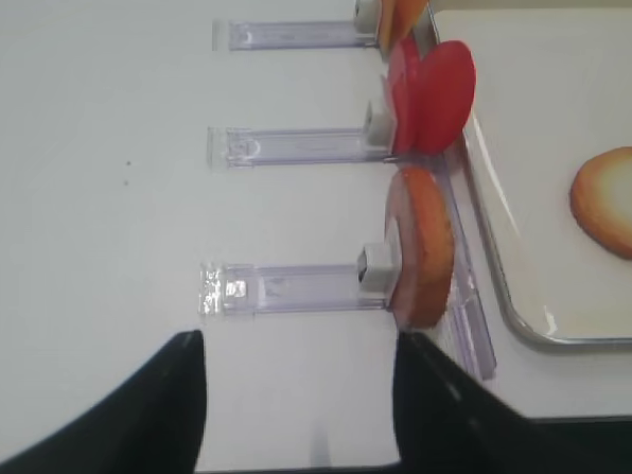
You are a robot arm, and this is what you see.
am i left of the tray at (556, 74) Answer: yep
Tell me the up/down offset of the tray at (556, 74) relative to the end effector's line of sight in the wrist image. Answer in centimetres. Answer: 3.0 centimeters up
Depth estimate for the tray at (556, 74), please. Answer in centimetres. Answer: 46.4 centimeters
